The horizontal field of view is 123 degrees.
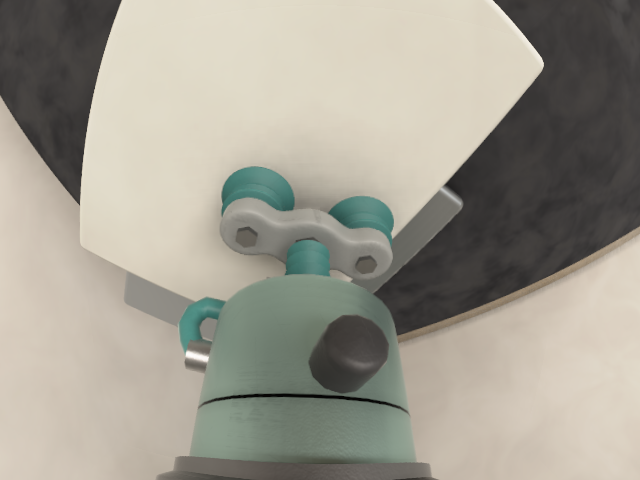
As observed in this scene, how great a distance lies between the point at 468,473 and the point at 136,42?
172.4 centimetres

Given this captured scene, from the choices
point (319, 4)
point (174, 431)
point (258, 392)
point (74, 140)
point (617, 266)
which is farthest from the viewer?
point (617, 266)

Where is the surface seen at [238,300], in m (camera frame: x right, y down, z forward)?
(-0.019, 0.014, 0.069)

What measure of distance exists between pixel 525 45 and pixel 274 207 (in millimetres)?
123

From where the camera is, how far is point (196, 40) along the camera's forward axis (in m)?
0.084

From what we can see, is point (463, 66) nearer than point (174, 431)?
Yes

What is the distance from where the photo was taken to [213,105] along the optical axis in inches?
3.97

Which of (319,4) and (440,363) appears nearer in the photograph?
(319,4)

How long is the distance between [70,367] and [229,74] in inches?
34.13

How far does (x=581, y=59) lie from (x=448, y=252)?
0.807 feet

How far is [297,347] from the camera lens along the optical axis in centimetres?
5.4

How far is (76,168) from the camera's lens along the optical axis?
229 mm

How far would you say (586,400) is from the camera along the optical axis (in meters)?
0.916

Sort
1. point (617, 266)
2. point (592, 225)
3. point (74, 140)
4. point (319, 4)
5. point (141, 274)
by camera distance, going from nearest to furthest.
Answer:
point (319, 4) → point (141, 274) → point (74, 140) → point (592, 225) → point (617, 266)

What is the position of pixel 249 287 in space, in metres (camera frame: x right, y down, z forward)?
(-0.017, 0.011, 0.070)

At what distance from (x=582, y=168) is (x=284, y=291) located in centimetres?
34.5

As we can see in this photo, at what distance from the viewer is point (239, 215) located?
0.104 metres

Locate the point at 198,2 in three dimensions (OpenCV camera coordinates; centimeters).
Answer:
(-4.2, -8.3, 7.5)

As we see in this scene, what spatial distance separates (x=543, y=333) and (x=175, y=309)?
1.802m

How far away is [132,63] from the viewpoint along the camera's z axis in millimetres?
86

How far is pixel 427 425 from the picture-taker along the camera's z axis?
131.4 cm

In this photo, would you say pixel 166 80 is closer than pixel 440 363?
Yes

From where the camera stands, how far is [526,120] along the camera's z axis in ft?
0.672
